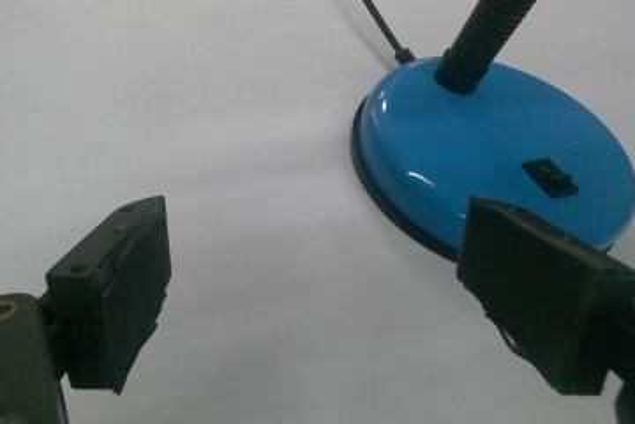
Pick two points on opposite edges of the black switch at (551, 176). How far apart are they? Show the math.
Physical size ~ 2.0 cm
Endpoints: (536, 161), (569, 193)
Size in the image = sqrt((569 - 536)**2 + (193 - 161)**2) = 46 px
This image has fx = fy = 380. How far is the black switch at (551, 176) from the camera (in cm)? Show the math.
Distance = focal length * physical size / size in the image = 380 * 2.0 / 46 = 16.5 cm
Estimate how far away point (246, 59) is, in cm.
24.9
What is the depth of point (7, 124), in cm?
19.4
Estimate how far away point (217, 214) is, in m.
0.174
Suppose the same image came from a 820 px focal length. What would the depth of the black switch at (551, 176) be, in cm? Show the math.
Distance = focal length * physical size / size in the image = 820 * 2.0 / 46 = 35.7 cm
